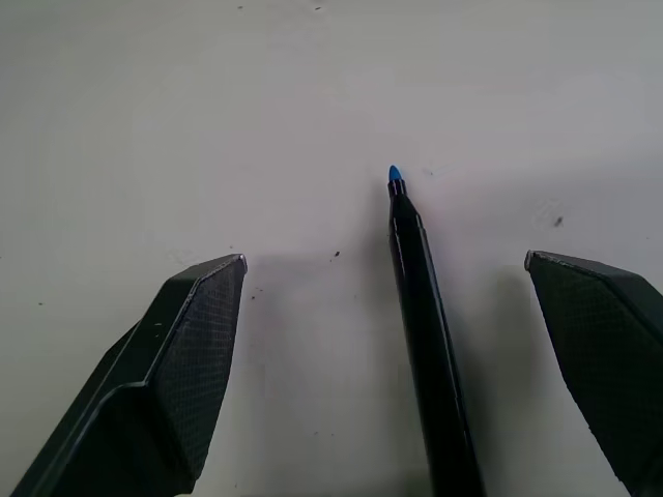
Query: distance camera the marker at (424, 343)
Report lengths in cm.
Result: That's 9.4 centimeters.
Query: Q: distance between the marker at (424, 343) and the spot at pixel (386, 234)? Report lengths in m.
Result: approx 0.034 meters
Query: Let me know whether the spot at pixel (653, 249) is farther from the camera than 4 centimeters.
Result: yes
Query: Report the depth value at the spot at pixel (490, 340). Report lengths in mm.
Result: Roughly 100 millimeters from the viewpoint.
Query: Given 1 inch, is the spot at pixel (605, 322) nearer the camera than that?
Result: no
